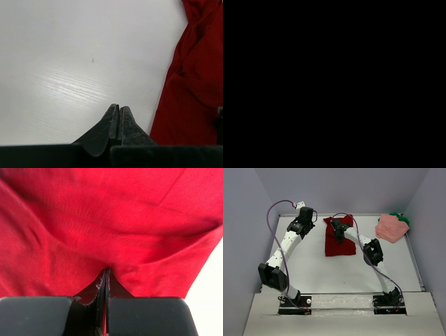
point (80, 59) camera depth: 409mm
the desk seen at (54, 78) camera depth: 403mm
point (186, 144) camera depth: 389mm
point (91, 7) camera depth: 423mm
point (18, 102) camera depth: 395mm
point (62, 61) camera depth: 408mm
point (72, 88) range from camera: 402mm
